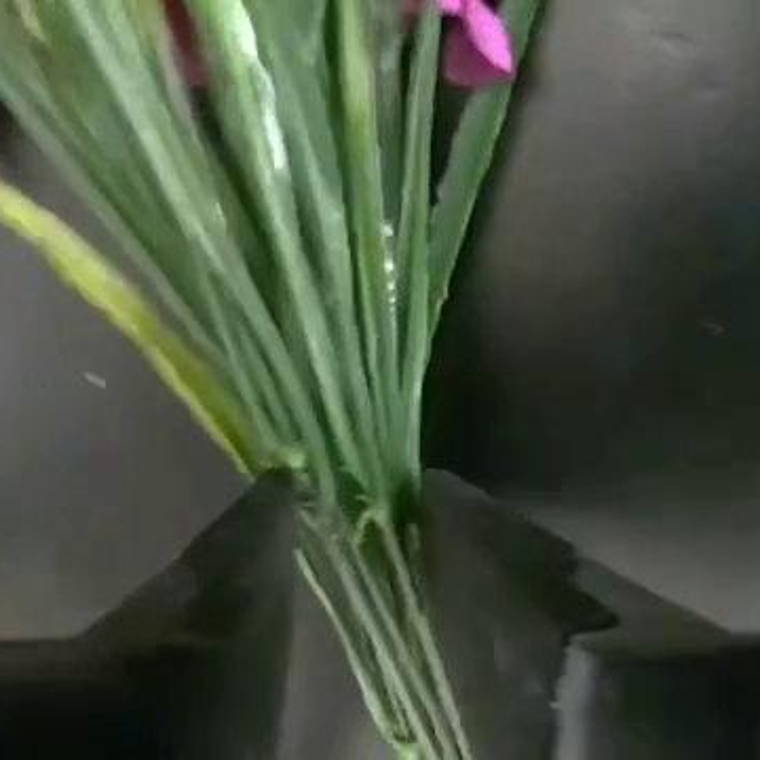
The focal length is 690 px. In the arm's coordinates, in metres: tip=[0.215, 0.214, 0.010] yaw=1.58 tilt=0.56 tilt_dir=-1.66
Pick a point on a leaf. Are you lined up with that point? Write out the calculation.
Leaf: at (222, 414)
Spot straight below the gripper: (369, 494)
Error right in the picture ≈ -0.021 m
Error up in the picture ≈ 0.012 m
Picture right, in the arm's axes = (cos(yaw), sin(yaw)) = (cos(1.58), sin(1.58)) = (-0.009, 1.000)
Picture up, in the arm's axes = (-sin(yaw), cos(yaw)) = (-1.000, -0.009)
Move = error right × picture right + error up × picture up = -0.021 × (-0.009, 1.000) + 0.012 × (-1.000, -0.009) = (-0.012, -0.021) m
Goal = tip + move = (0.215, 0.214) + (-0.012, -0.021) = (0.203, 0.193) m
Length of the move = √((-0.012)² + (-0.021)²) = 0.024 m
Lined up (within 0.02 m)? 0.024 ≥ 0.02, so no
